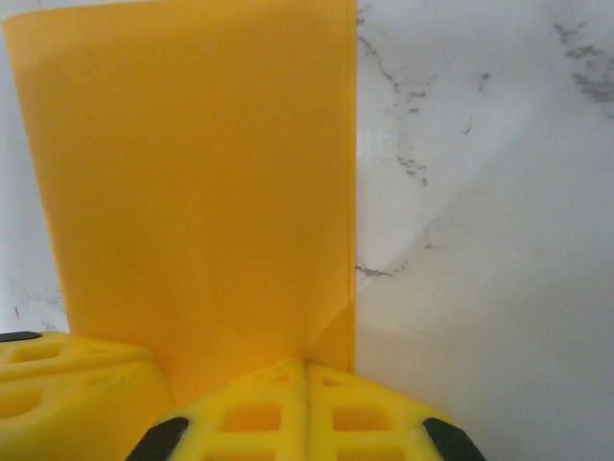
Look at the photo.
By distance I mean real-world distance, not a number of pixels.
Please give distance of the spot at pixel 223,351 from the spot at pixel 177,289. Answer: Between the spot at pixel 223,351 and the spot at pixel 177,289, the distance is 21 millimeters.
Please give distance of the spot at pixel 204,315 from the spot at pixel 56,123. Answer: Between the spot at pixel 204,315 and the spot at pixel 56,123, the distance is 71 millimeters.
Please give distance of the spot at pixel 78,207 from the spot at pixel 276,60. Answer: Between the spot at pixel 78,207 and the spot at pixel 276,60, the distance is 81 millimeters.
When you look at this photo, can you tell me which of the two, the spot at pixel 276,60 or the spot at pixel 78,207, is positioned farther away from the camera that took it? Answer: Comparing the spot at pixel 78,207 and the spot at pixel 276,60, the more distant object is the spot at pixel 78,207.
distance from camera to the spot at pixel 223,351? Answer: The spot at pixel 223,351 lies at roughly 100 millimeters from the camera.
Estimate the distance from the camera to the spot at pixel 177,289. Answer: The spot at pixel 177,289 appears at a camera distance of 103 millimeters.
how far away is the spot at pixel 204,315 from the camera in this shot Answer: The spot at pixel 204,315 has a depth from the camera of 100 millimeters.
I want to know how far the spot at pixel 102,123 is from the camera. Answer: From the viewpoint of this photo, the spot at pixel 102,123 is 100 millimeters away.
